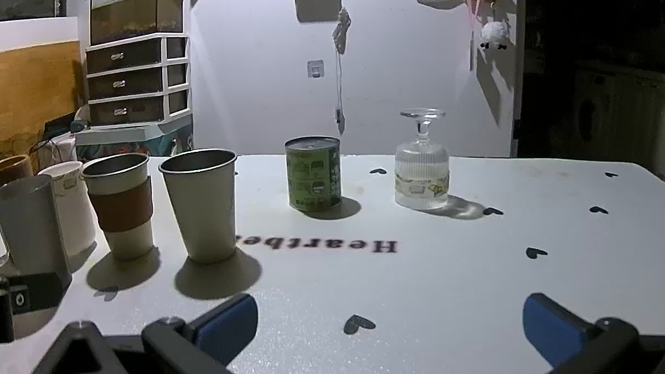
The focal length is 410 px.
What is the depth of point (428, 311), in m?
0.325
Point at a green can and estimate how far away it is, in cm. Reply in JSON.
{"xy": [312, 157], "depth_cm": 49.0}
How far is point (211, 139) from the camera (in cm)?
134.4
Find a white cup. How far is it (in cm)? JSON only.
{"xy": [72, 201], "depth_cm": 35.9}
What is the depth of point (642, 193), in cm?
57.8
